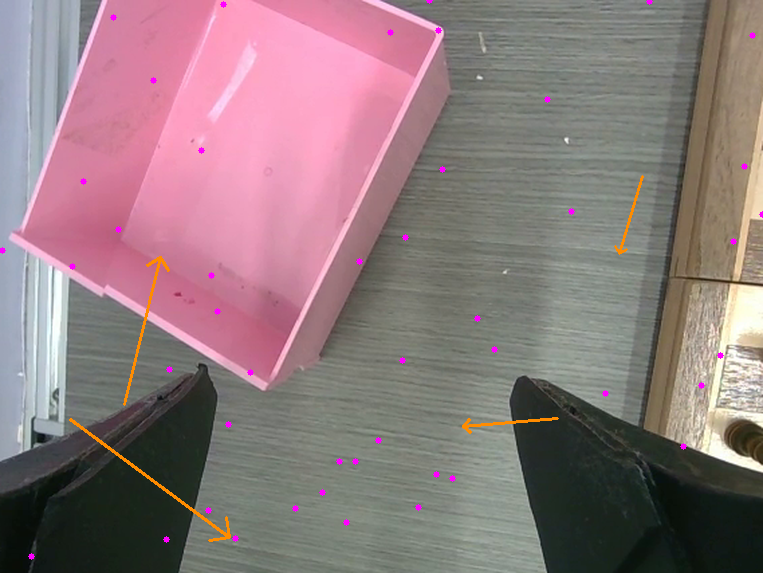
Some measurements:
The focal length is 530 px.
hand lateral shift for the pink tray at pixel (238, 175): Left 75 mm.
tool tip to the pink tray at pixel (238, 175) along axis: 177 mm.
